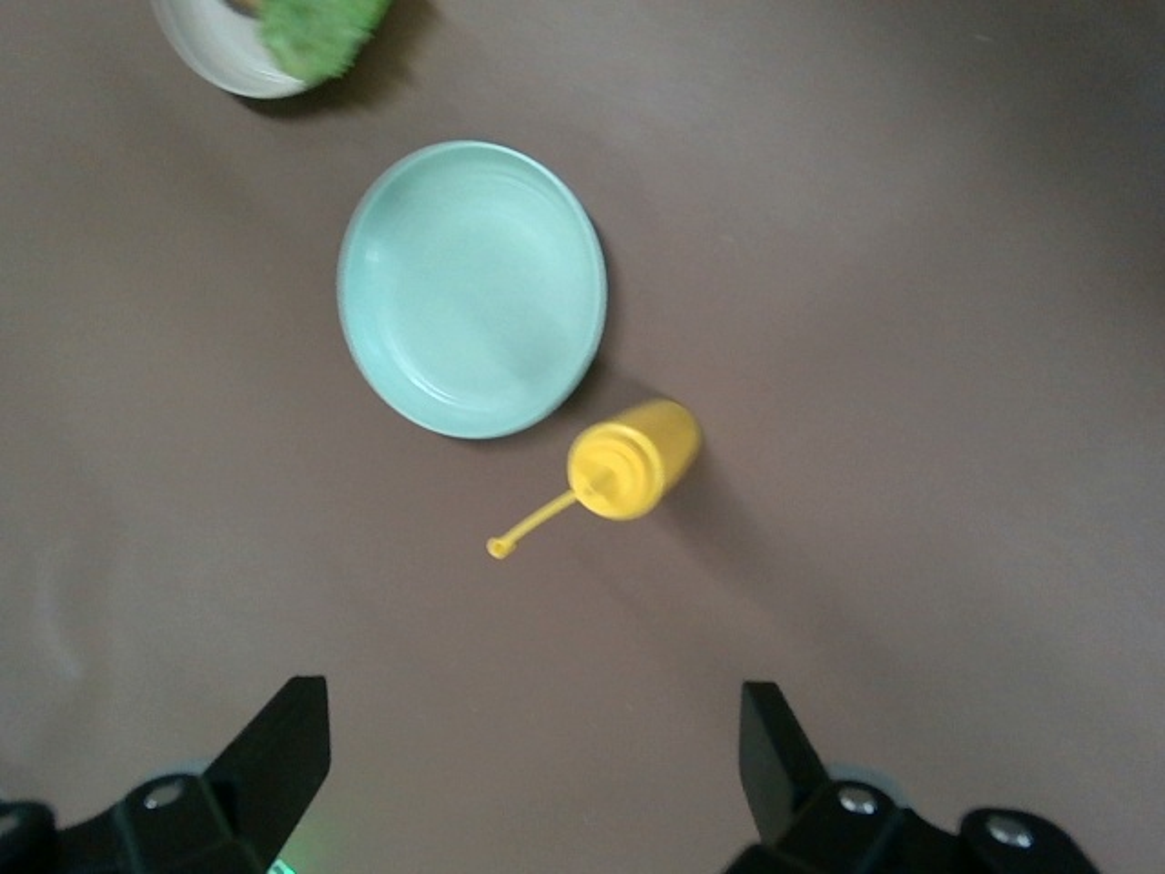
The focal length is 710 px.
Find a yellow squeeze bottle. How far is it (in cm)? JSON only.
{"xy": [625, 463], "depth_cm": 34.3}
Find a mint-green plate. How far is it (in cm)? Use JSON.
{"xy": [470, 259], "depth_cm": 49.6}
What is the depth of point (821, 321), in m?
0.437
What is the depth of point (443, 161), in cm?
47.4
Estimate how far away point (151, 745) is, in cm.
68.2
